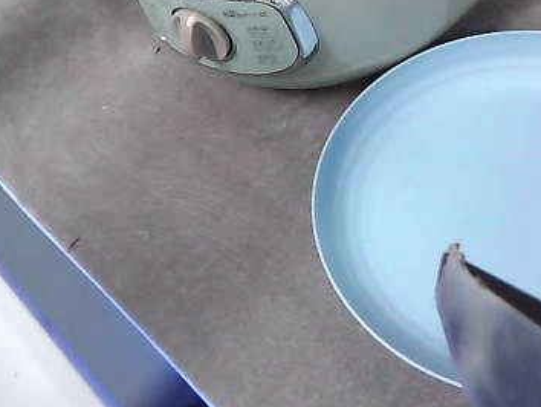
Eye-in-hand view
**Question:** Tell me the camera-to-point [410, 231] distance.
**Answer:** 39.0 cm.

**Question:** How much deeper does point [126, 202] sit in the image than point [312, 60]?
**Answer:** 6.3 cm.

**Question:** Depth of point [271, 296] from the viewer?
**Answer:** 40.2 cm.

